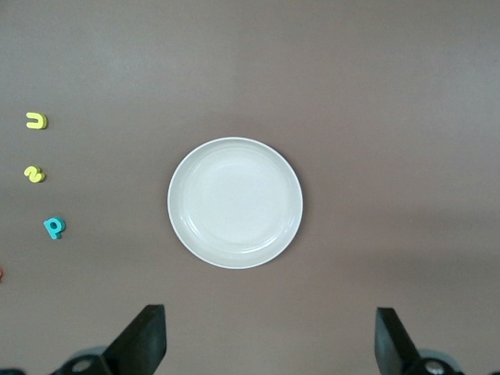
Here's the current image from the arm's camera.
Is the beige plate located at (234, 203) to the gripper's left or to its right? Left
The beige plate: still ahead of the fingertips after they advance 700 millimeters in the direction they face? No
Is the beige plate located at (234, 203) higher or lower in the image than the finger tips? Higher
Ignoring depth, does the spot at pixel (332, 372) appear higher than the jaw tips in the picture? No
